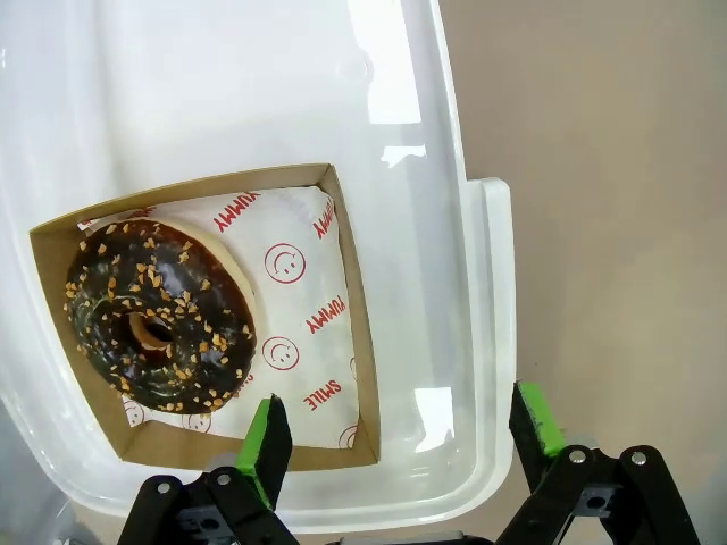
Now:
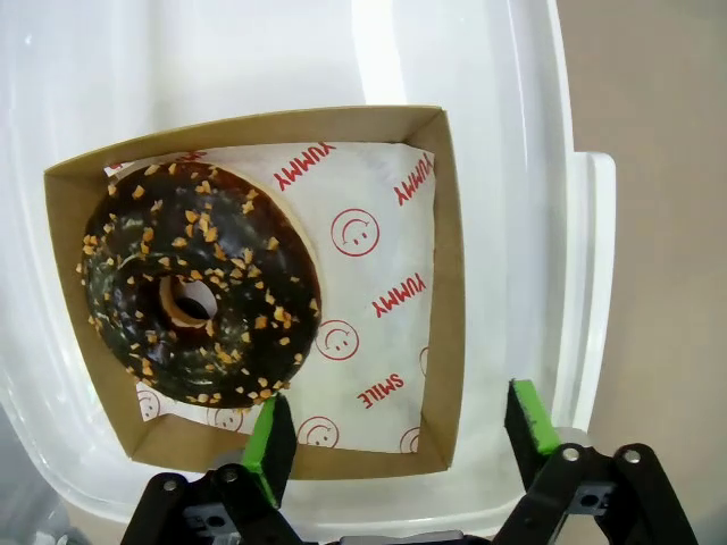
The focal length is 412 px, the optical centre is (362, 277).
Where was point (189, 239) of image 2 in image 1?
[141, 285]
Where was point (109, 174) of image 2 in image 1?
[82, 228]
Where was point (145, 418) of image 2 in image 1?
[132, 424]
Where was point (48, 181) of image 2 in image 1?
[33, 238]
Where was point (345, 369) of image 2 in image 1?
[291, 377]
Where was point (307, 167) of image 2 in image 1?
[239, 211]
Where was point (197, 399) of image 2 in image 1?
[165, 407]
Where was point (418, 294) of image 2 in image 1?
[342, 313]
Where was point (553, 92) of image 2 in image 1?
[447, 125]
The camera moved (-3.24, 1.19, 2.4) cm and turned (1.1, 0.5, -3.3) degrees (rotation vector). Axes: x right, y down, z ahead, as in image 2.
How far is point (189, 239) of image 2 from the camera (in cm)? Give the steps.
Match in image 1: (141, 285)
Lens distortion: too large to triangulate
Depth by eye ≈ 11.4 cm
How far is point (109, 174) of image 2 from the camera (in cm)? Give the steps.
Match in image 1: (82, 228)
Lens distortion: too large to triangulate
Depth by eye ≈ 12.7 cm
